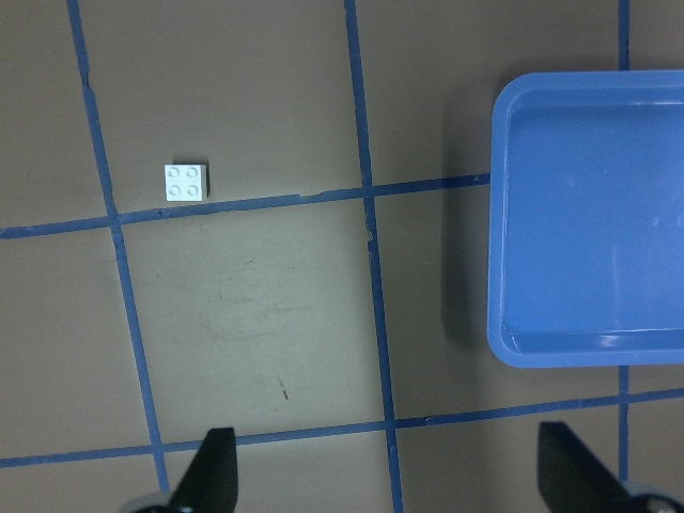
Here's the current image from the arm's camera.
- Lateral offset, tool tip to the tray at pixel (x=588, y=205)? Tell me briefly.
- About 215 millimeters to the right, I think.
- With 100 millimeters more along my pointing direction, would I still be short of the tray?
- yep
